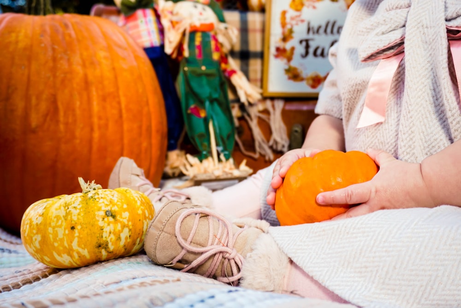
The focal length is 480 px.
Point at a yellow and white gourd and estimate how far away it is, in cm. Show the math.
Position in the image: (86, 226)
Opposite edges: (21, 238), (153, 214)
Apparent span = √((153 − 21)² + (238 − 214)²) = 134 px
True span ≈ 10.1 cm
Distance from the camera = focal length × true span / apparent span = 480 × 10.1 / 134 = 36.2 cm
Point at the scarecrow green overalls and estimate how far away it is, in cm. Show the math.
Position in the image: (206, 95)
Opposite edges: (197, 31), (210, 155)
Apparent span = √((210 − 197)² + (155 − 31)²) = 125 px
True span ≈ 19.3 cm
Distance from the camera = focal length × true span / apparent span = 480 × 19.3 / 125 = 74.1 cm
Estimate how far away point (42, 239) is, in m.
0.36
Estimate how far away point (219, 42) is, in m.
0.75
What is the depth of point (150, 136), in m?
0.63
